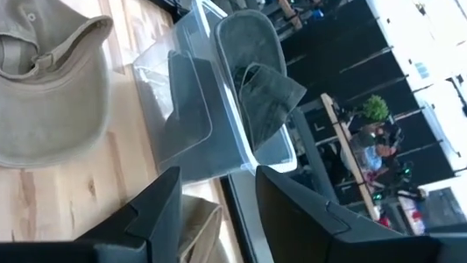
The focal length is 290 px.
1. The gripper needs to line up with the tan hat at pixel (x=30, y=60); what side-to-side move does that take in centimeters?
Estimate: 18.2 cm to the left.
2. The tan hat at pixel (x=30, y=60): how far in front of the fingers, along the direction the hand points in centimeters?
I'd say 20.2 cm.
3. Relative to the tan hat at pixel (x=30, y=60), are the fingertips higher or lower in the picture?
In the picture, the fingertips appear lower than the tan hat at pixel (x=30, y=60).
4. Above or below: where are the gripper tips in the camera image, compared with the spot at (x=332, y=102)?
The gripper tips appear below the spot at (x=332, y=102) in the camera image.
